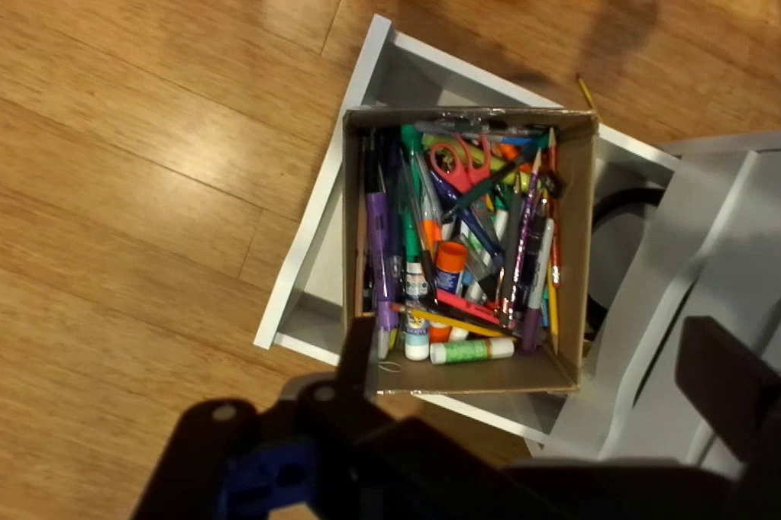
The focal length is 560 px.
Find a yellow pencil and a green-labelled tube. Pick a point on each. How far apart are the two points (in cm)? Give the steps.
Yellow pencil: at (457, 322), depth ≈ 52.2 cm
Green-labelled tube: at (471, 351), depth ≈ 52.7 cm
Gap in the image plane ≈ 3.0 cm
Depth gap = 52.7 − 52.2 = 0.5 cm
Distance = √(gap in the image plane² + depth gap²) = √(3.0² + 0.5²) = 3.0 cm
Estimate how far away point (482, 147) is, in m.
0.51
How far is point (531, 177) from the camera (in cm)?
49.7
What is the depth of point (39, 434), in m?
1.04
